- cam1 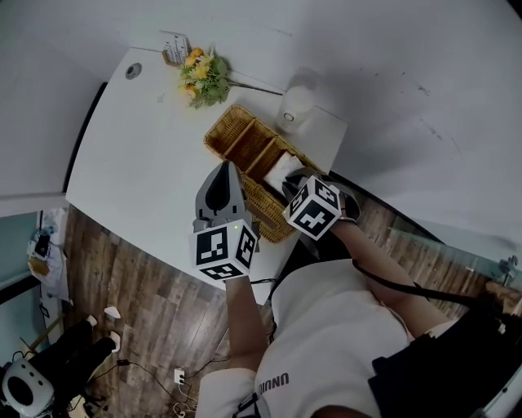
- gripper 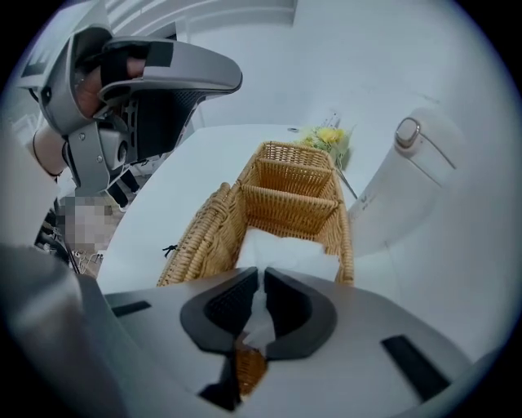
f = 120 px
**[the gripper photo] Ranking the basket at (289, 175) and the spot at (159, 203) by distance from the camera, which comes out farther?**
spot at (159, 203)

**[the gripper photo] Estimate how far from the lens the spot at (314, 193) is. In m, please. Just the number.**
0.206

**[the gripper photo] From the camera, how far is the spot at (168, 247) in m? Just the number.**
0.164

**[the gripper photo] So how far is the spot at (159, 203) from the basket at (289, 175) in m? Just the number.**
0.288

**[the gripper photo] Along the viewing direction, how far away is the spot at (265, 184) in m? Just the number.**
0.219

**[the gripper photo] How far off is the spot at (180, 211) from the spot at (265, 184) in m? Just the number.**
0.179

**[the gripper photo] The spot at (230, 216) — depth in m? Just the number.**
0.129

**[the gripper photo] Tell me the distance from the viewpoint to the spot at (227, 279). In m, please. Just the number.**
0.079

